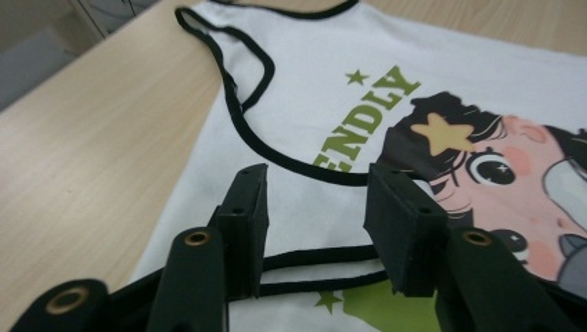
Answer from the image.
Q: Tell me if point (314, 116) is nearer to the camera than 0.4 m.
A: Yep
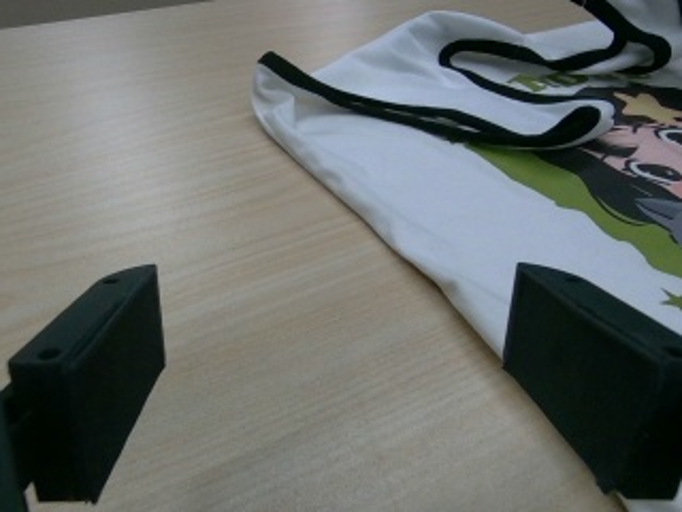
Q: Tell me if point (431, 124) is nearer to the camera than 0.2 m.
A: Nope
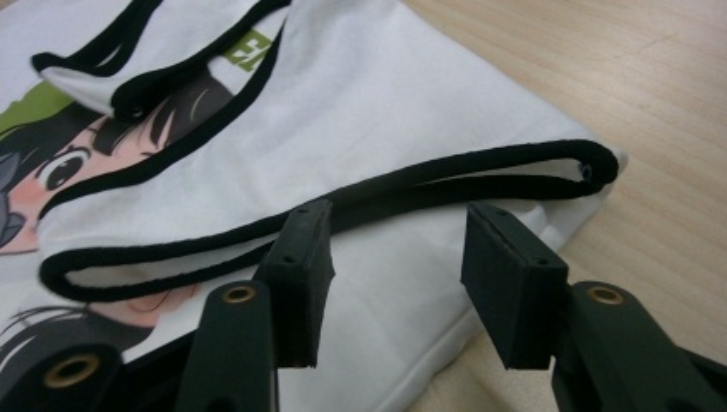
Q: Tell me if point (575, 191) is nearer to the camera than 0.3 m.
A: Yep
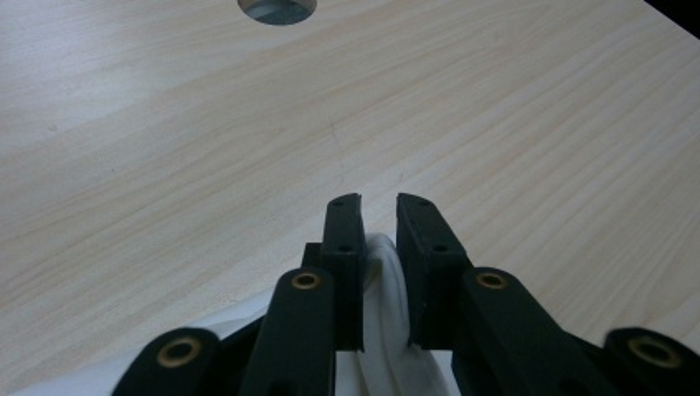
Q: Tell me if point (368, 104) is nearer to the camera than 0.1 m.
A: Nope
